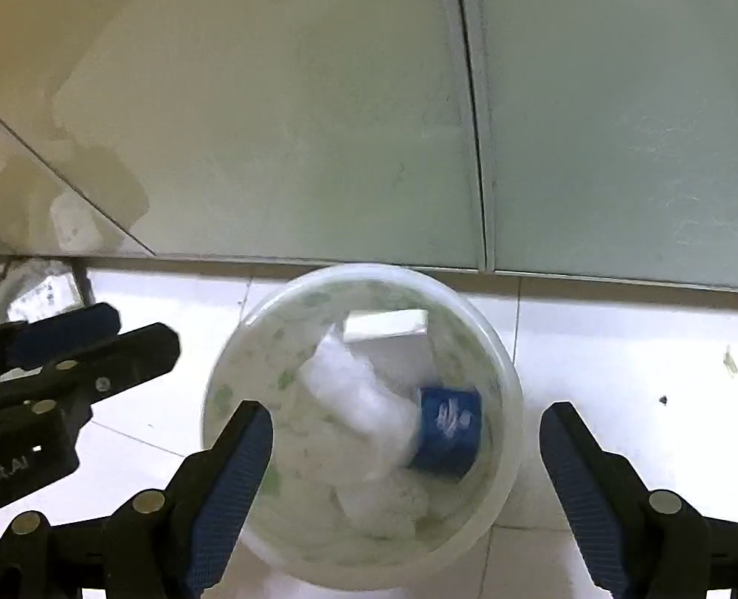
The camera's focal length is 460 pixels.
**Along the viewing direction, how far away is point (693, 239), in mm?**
224

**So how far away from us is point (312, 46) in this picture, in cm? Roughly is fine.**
16

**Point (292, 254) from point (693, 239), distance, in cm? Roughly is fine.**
29

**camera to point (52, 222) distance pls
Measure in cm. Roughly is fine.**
38

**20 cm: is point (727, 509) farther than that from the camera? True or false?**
True

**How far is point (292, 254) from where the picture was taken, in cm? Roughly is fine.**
36

